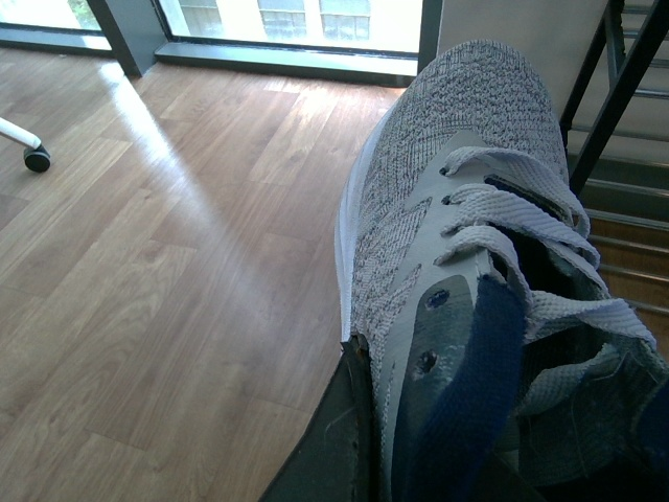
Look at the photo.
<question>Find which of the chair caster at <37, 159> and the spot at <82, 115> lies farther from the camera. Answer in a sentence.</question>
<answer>As for the chair caster at <37, 159> and the spot at <82, 115>, the farther away is the spot at <82, 115>.</answer>
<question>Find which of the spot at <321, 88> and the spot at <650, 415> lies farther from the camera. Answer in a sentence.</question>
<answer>As for the spot at <321, 88> and the spot at <650, 415>, the farther away is the spot at <321, 88>.</answer>
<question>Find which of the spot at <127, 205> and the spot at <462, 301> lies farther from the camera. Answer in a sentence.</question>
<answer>As for the spot at <127, 205> and the spot at <462, 301>, the farther away is the spot at <127, 205>.</answer>
